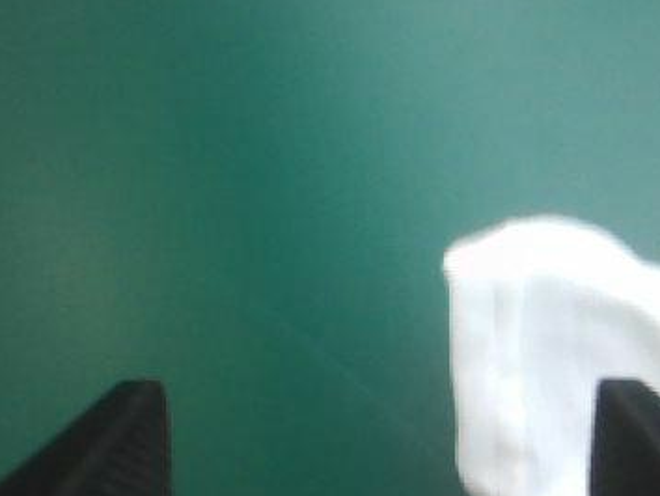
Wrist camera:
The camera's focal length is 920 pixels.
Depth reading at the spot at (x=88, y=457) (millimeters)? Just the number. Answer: 96
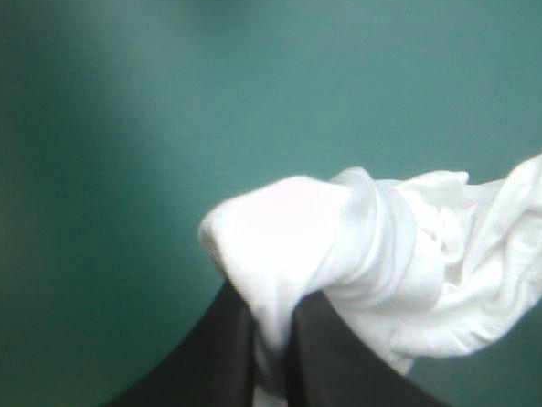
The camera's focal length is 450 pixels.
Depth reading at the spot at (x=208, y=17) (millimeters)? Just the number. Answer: 524
